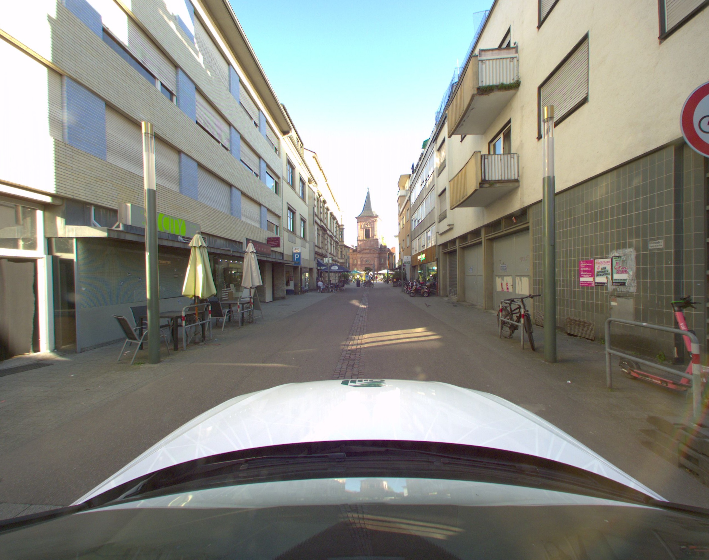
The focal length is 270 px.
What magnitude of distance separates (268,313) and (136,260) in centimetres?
524

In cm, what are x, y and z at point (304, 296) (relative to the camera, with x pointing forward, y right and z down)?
(2215, -462, 148)

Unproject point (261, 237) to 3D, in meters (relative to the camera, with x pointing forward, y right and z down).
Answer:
(15.43, -5.72, -2.37)

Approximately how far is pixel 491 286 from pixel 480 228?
2.67 metres

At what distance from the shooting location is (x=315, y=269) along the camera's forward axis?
31373 mm

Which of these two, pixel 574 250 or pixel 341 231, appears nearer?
pixel 574 250

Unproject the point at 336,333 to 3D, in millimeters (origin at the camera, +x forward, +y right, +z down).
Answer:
(7462, -636, 1529)

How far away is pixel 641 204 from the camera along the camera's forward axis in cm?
491

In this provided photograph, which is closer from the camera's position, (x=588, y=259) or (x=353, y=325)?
(x=588, y=259)

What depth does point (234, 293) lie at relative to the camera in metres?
13.2

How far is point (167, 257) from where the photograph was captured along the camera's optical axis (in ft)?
27.3

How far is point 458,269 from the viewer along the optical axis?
50.3 ft

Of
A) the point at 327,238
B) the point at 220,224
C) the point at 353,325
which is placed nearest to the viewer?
the point at 353,325

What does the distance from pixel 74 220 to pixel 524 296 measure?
9819mm

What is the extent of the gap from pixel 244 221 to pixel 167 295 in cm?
601

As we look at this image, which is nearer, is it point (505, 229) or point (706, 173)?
point (706, 173)

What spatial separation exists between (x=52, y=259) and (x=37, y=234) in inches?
22.5

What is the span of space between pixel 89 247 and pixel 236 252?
520 centimetres

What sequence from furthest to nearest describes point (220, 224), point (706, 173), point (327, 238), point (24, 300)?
point (327, 238) → point (220, 224) → point (24, 300) → point (706, 173)

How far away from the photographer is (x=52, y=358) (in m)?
5.29

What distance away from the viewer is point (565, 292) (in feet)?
22.5

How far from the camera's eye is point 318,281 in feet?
103

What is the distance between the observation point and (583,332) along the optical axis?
6.28 metres
